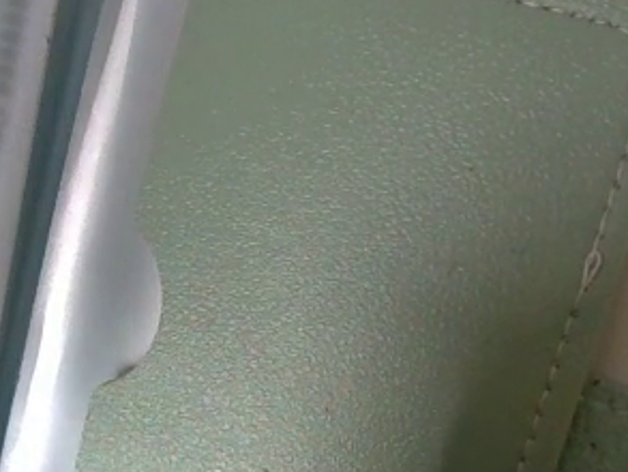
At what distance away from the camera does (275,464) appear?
105mm

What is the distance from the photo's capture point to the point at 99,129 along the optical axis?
112 mm

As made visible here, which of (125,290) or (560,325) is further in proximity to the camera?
(125,290)

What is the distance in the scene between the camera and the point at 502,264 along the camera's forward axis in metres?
0.092

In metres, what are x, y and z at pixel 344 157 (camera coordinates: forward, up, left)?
(0.098, 0.009, -0.004)

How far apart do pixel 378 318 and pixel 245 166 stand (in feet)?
0.080

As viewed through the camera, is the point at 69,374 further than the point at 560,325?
Yes

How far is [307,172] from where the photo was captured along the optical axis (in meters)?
0.100

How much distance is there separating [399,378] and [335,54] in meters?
0.038

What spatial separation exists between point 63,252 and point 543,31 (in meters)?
0.068

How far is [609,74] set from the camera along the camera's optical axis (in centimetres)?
8.6

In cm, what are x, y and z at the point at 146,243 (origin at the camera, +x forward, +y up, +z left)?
(11.0, -0.1, 2.1)

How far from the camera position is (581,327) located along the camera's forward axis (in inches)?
3.54

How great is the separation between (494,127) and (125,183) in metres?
0.048

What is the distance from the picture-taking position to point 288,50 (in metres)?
0.100

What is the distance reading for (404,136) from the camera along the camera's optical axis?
3.75 inches

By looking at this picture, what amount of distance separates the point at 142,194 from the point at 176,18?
0.88 inches

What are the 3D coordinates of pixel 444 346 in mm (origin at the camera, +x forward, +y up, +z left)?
(95, -13, -15)

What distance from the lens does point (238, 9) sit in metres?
0.103
